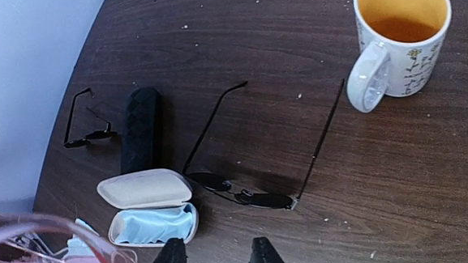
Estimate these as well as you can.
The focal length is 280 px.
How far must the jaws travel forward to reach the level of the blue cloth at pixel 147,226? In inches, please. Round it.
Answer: 8 inches
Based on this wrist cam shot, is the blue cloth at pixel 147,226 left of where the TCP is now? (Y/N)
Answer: Y
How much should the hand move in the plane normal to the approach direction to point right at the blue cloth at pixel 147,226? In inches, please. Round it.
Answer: 4 inches left, then 9 inches down
